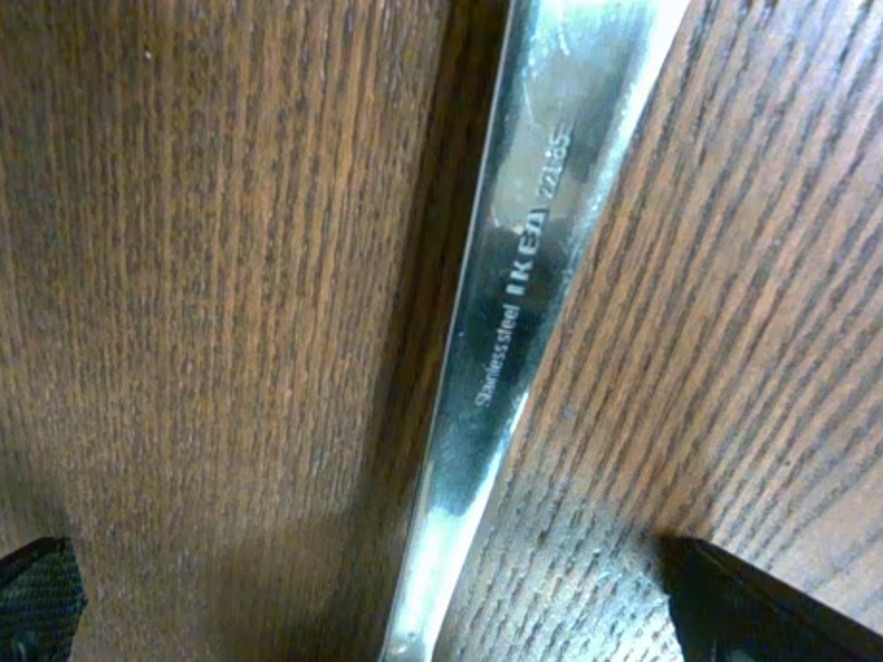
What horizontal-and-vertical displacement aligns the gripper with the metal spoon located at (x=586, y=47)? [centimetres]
Right by 2.2 cm, then up by 7.2 cm.

